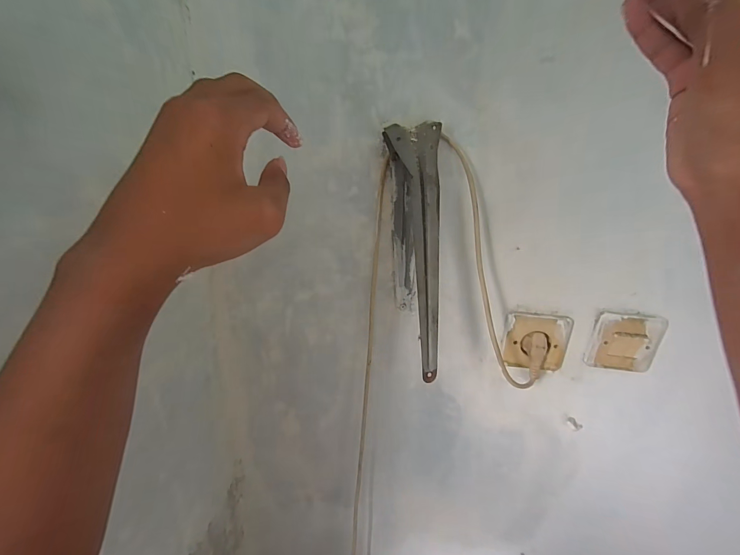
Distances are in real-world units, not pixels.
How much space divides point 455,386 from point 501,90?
386 mm

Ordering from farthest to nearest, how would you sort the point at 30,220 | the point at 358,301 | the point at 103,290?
the point at 358,301 → the point at 30,220 → the point at 103,290

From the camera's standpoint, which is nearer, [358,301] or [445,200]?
[445,200]

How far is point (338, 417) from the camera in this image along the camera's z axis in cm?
52.5

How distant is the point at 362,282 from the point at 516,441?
33.2 centimetres

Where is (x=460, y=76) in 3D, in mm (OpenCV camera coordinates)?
(100, -222, 364)

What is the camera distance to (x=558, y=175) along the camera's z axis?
1.245 ft

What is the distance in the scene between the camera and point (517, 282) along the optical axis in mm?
429

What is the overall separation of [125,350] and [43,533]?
0.090m

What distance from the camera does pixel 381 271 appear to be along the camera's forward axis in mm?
442

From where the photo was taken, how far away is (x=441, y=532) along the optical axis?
22.60 inches

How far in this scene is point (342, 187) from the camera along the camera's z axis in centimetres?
41.2

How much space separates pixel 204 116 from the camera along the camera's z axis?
0.175 metres

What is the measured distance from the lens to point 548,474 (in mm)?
510

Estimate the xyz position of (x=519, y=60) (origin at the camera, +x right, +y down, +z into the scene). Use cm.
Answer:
(15.9, -23.0, 35.0)

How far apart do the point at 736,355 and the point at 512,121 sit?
28.8 cm

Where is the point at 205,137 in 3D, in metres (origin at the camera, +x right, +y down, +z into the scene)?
(-0.087, -0.074, 0.174)

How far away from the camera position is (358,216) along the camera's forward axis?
0.420 m

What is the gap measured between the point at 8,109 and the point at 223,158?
185 millimetres

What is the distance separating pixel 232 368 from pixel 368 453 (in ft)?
0.850

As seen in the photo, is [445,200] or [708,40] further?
[445,200]

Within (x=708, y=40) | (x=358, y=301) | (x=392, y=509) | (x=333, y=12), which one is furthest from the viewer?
(x=392, y=509)

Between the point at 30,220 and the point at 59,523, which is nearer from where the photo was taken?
the point at 59,523
